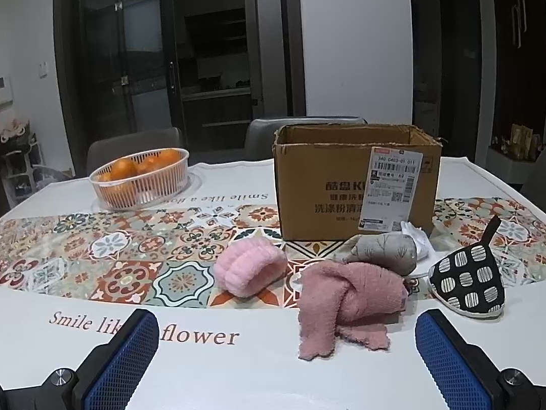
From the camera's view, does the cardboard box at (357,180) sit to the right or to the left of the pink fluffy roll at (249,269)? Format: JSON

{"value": "right"}

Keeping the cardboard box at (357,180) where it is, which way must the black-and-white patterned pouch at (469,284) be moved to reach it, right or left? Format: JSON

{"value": "left"}

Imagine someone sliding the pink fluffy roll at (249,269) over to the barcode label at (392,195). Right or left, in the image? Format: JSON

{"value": "right"}

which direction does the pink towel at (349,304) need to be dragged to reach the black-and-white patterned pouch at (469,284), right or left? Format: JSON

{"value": "right"}

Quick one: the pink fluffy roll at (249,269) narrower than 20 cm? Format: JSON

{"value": true}

